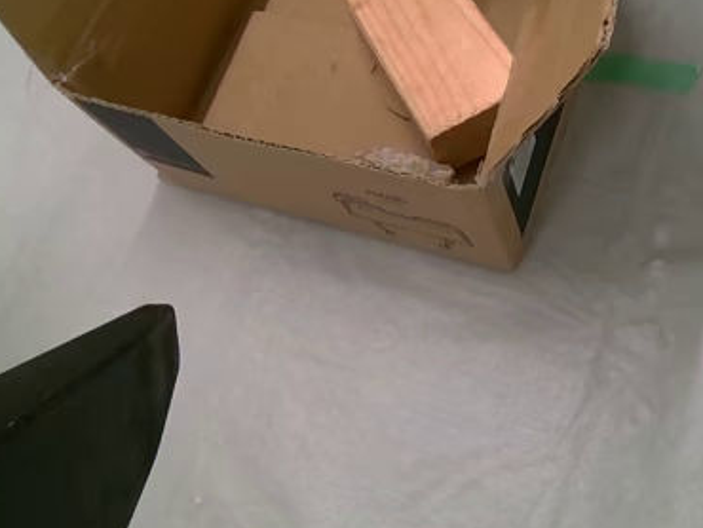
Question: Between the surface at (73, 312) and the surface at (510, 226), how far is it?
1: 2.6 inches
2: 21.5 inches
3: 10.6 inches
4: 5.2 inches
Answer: 3

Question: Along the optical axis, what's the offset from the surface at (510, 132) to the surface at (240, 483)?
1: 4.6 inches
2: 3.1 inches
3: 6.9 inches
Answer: 1

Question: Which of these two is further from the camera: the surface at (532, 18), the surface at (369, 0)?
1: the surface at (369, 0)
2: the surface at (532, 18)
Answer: 1

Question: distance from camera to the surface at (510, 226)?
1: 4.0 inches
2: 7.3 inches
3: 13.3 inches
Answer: 3

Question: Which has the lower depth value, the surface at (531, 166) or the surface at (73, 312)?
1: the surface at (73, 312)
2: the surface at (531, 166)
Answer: 2

